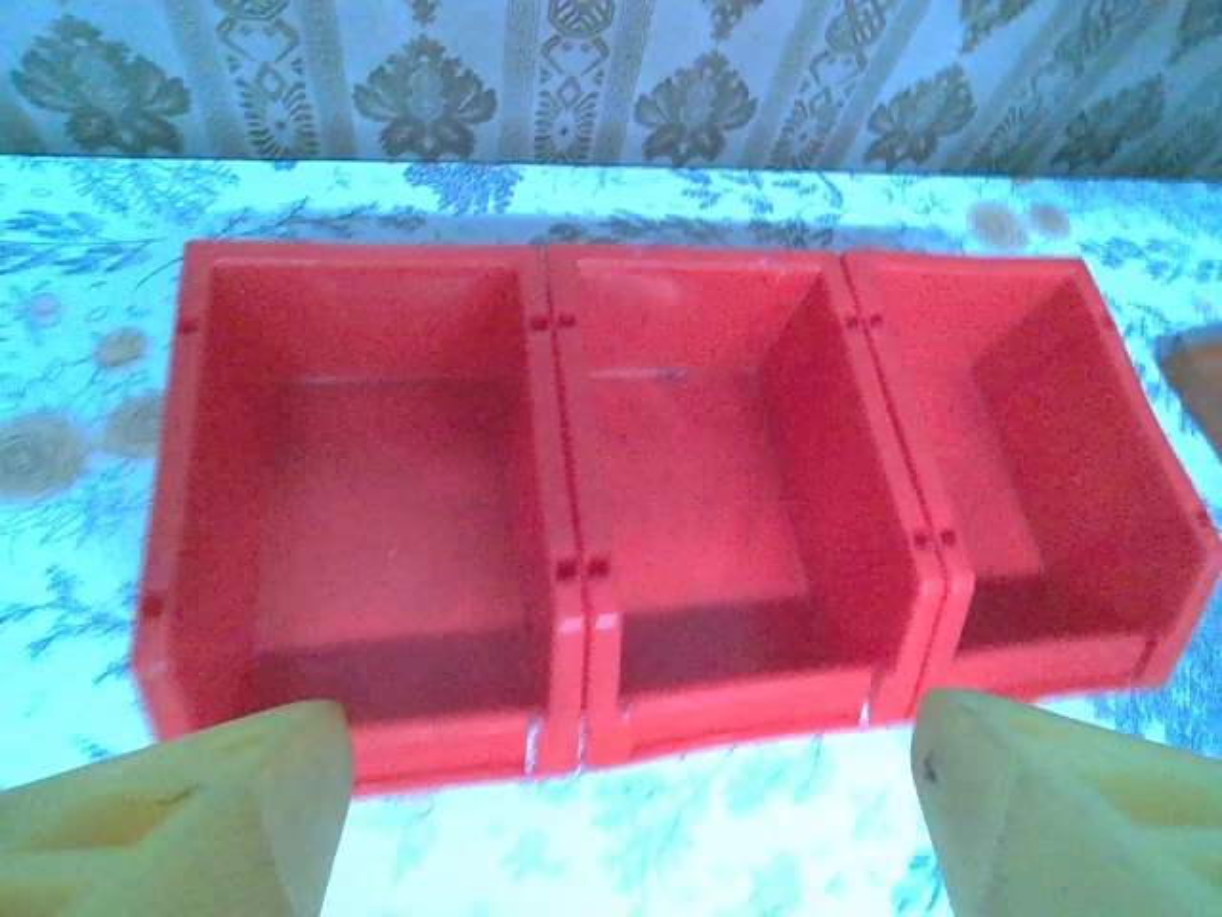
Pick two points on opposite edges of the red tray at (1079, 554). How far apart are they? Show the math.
True span ≈ 17.9 cm
Edge pixels: (1006, 261), (1084, 689)
Span in pixels = sqrt((1084 - 1006)^2 + (689 - 261)^2) = 435 px
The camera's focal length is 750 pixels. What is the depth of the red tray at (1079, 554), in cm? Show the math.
Distance from the camera = focal length * true span / span in pixels = 750 * 17.9 / 435 = 30.9 cm
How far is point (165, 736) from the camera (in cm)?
20.2
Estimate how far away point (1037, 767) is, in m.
0.070
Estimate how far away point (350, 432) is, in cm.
30.9
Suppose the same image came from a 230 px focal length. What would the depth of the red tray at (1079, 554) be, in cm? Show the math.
Distance from the camera = focal length * true span / span in pixels = 230 * 17.9 / 435 = 9.5 cm
